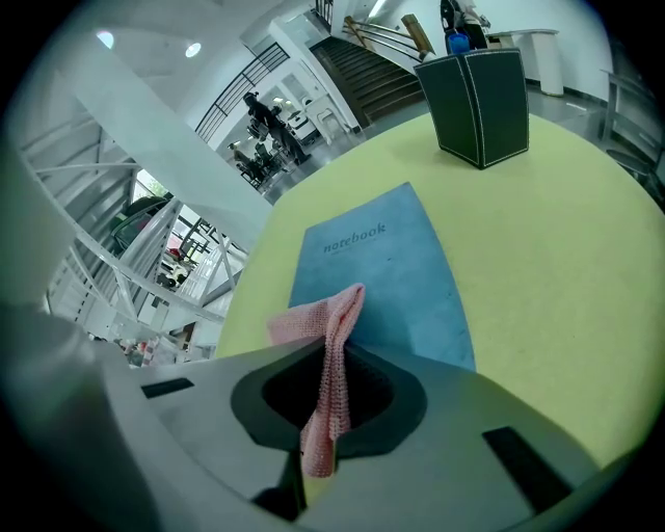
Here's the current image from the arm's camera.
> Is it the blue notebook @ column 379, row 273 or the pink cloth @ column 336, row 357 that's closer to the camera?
Depth-wise, of the blue notebook @ column 379, row 273 and the pink cloth @ column 336, row 357, the nearer is the pink cloth.
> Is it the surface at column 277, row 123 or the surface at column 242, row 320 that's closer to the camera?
Depth-wise, of the surface at column 277, row 123 and the surface at column 242, row 320, the nearer is the surface at column 242, row 320.
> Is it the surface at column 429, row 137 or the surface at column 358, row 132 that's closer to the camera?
Depth-wise, of the surface at column 429, row 137 and the surface at column 358, row 132, the nearer is the surface at column 429, row 137.
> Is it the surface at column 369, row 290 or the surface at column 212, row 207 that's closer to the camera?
Depth-wise, of the surface at column 369, row 290 and the surface at column 212, row 207, the nearer is the surface at column 369, row 290.
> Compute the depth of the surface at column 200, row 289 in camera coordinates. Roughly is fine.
From the lens, the surface at column 200, row 289 is about 704 mm away.
